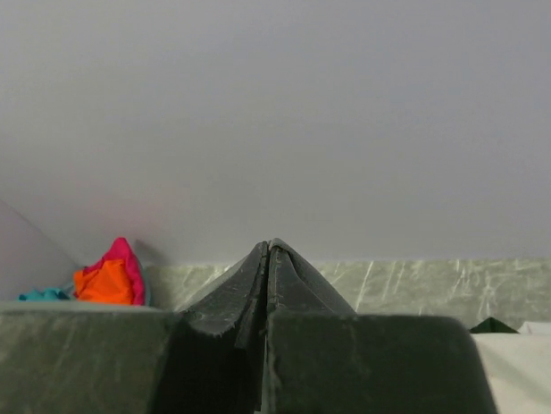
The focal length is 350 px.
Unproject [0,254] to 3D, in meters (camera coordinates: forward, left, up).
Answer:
(0.831, 0.648, -0.112)

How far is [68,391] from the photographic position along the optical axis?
3.0 cm

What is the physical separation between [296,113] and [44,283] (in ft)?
2.743

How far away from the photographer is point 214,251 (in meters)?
0.823

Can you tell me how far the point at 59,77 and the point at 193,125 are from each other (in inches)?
8.40

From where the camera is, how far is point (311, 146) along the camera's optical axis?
541 mm

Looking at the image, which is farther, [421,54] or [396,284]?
[396,284]

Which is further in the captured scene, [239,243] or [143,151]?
[239,243]

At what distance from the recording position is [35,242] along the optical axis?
91.2cm

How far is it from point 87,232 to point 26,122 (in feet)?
1.066

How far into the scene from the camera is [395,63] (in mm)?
423

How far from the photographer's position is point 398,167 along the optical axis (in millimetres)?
538

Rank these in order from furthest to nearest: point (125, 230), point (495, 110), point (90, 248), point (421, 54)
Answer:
point (90, 248), point (125, 230), point (495, 110), point (421, 54)

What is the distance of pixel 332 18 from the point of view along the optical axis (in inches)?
15.73

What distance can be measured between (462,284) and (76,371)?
0.710 meters

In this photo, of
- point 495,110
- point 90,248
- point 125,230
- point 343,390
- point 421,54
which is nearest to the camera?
point 343,390

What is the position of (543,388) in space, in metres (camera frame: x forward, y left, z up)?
(0.441, -0.347, -0.235)

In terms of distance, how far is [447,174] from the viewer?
1.741ft

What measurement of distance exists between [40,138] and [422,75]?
0.654 metres

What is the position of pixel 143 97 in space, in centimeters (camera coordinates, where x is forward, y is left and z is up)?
(53.3, 20.0, 16.6)

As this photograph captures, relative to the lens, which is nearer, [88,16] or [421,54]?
[421,54]

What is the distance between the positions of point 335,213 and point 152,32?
1.331ft

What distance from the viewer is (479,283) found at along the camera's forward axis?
2.044 ft
